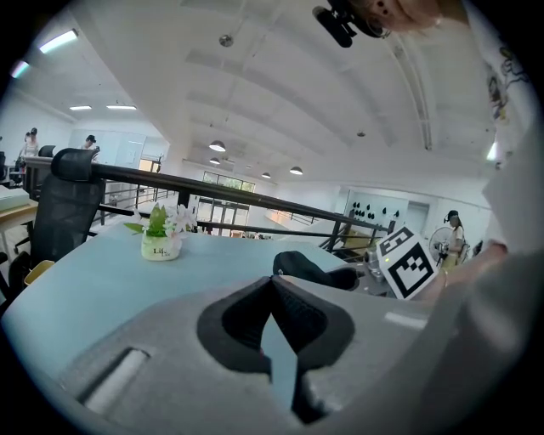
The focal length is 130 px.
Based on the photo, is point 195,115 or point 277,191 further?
point 277,191

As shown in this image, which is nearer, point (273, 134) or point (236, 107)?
point (236, 107)

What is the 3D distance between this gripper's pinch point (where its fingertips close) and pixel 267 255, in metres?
0.507

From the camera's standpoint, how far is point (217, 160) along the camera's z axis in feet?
20.135

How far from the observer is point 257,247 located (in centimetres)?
66.4

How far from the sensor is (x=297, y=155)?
5961 mm

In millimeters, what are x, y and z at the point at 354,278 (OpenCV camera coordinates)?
(152, 117, 195)

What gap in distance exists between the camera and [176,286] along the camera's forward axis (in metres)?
0.253

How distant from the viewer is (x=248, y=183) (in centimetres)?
701.0

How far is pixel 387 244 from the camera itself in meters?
0.154

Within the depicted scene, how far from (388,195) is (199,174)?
29.522 ft

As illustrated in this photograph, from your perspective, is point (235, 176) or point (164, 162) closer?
point (164, 162)

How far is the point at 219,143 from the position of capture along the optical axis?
3.617 m

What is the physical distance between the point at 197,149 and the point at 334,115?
6.093 meters

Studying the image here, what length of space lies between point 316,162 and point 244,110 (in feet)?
12.624

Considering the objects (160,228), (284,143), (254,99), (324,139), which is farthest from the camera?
(284,143)

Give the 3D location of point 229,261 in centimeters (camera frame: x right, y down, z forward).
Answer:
(-15.6, 18.0, 45.8)

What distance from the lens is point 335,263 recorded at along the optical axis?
652 mm

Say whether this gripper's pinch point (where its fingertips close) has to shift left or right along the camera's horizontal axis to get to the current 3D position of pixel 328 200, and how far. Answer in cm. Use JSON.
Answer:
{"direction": "right", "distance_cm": 245.9}

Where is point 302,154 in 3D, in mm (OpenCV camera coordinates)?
(1470, -2837, 5715)

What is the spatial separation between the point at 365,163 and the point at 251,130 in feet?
14.846

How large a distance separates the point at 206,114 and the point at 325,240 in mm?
5974

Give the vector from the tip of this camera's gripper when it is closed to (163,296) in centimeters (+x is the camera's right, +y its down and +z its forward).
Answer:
(-24.9, 13.4, 9.8)

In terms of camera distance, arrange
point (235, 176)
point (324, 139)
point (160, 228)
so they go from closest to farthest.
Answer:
1. point (160, 228)
2. point (324, 139)
3. point (235, 176)

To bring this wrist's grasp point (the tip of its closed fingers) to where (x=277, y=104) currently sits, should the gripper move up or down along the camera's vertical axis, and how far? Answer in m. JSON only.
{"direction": "up", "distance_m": 3.298}

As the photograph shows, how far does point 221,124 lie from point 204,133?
1.185m

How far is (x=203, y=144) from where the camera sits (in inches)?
218.11
